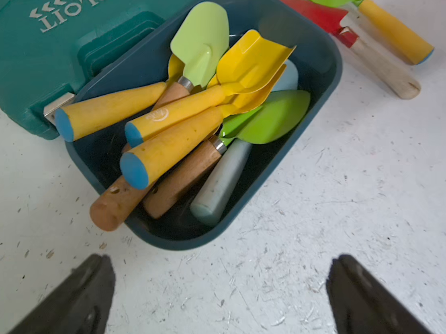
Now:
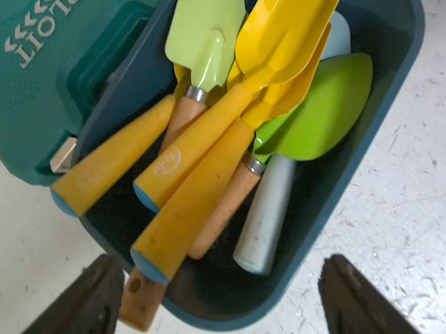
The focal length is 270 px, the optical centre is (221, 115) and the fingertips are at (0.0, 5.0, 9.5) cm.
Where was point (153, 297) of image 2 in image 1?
[127, 203]
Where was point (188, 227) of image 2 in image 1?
[170, 150]
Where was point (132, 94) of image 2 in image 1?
[131, 75]
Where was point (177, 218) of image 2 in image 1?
[163, 143]
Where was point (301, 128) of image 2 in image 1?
[257, 124]
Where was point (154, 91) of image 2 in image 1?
[147, 80]
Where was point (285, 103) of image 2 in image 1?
[247, 107]
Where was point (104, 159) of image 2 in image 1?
[106, 103]
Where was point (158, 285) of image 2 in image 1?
[135, 191]
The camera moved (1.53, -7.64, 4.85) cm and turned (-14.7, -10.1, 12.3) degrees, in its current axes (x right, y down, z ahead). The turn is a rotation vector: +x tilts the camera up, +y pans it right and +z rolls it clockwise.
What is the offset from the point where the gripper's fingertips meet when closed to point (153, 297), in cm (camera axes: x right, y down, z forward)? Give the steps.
Same point in image 1: (127, 203)
Lens distortion: small
Corrected for the turn = (127, 203) rotated by (14.7, 10.1, -12.3) degrees = (193, 141)
Parallax in y = 141 - 297 = -156 px
Pixels from centre = 141 - 115 = 26 px
Depth = (focal length * move down - pixels from centre * move ahead) / parallax = (270 * (-7.64) - 26 * 4.85) / (-156) = (-2062.8 - 126.1) / (-156) = -2188.9 / (-156) = 14.0 cm
Right of the camera ≈ -3.6 cm
Down from the camera ≈ 8.8 cm
From the fingertips = (right, down, depth) - fingertips = (-3.6, 8.8, 14.0) - (0.0, 5.0, 9.5) = (-3.6, 3.8, 4.5) cm
Would the fingertips close on that exact spot? no
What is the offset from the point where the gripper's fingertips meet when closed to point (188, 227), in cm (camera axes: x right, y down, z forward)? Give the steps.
Same point in image 1: (170, 150)
Lens distortion: small
Corrected for the turn = (170, 150) rotated by (14.7, 10.1, -12.3) degrees = (219, 86)
Parallax in y = 86 - 227 = -141 px
Pixels from centre = 86 - 115 = -29 px
Depth = (focal length * move down - pixels from centre * move ahead) / parallax = (270 * (-7.64) - (-29) * 4.85) / (-141) = (-2062.8 - (-140.65)) / (-141) = -1922.15 / (-141) = 13.6 cm
Right of the camera ≈ -1.7 cm
Down from the camera ≈ 5.3 cm
From the fingertips = (right, down, depth) - fingertips = (-1.7, 5.3, 13.6) - (0.0, 5.0, 9.5) = (-1.7, 0.3, 4.1) cm
Would the fingertips close on that exact spot? no
